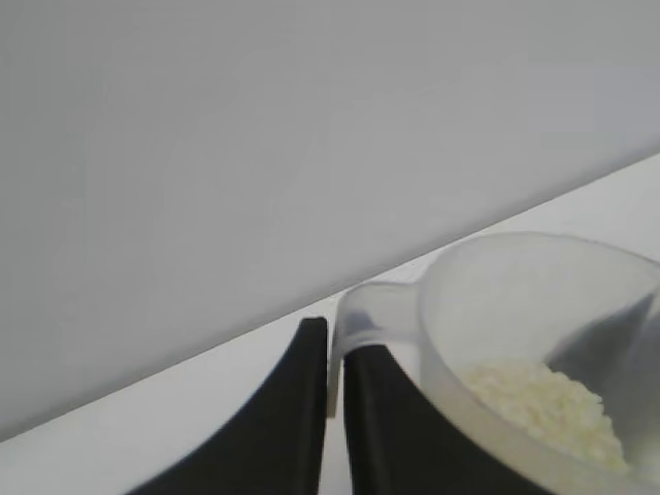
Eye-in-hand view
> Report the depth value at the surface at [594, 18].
15.6 inches or so.
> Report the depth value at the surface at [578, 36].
15.8 inches or so.
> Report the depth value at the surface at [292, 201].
14.2 inches or so.
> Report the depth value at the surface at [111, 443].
12.4 inches or so.
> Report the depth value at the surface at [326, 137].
13.7 inches or so.
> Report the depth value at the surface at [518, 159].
17.5 inches or so.
